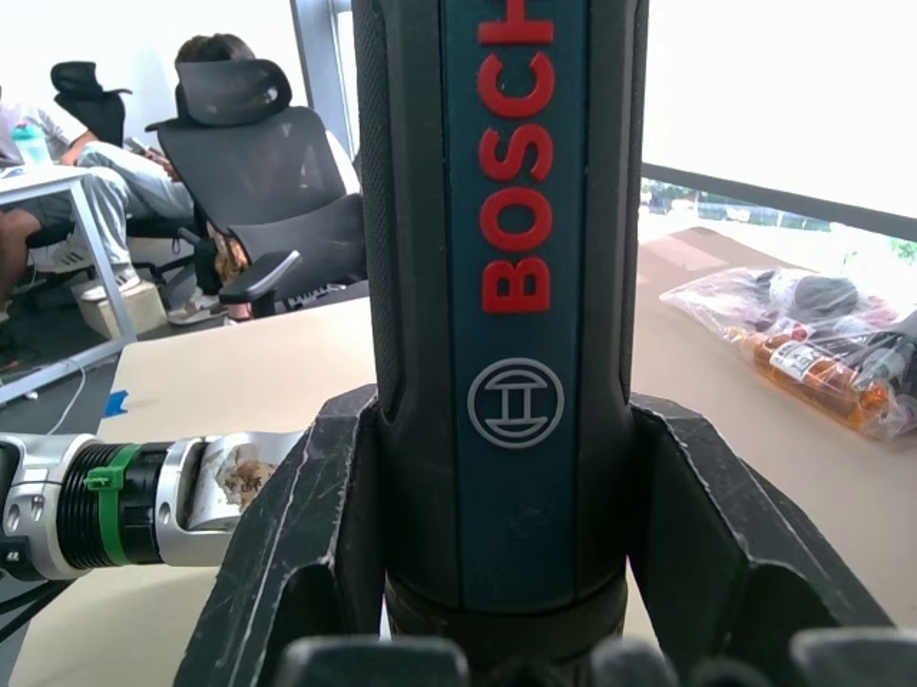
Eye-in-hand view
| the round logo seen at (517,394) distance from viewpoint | 0.067 meters. |
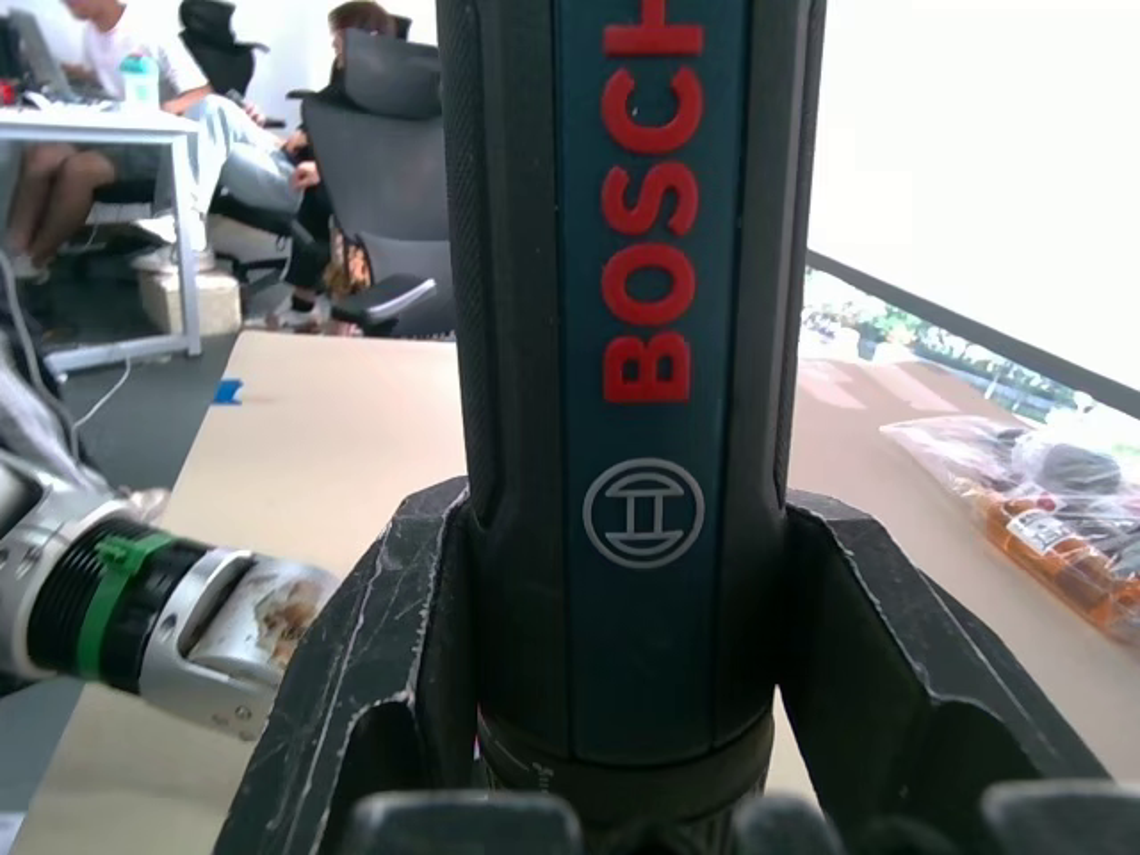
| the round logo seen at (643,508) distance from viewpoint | 0.067 meters. |
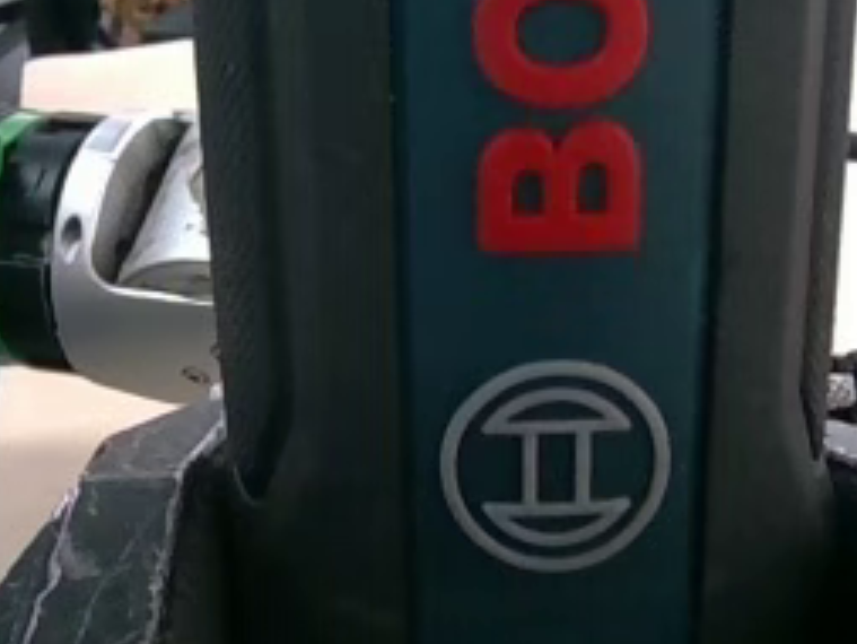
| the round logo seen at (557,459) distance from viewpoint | 0.065 meters. |
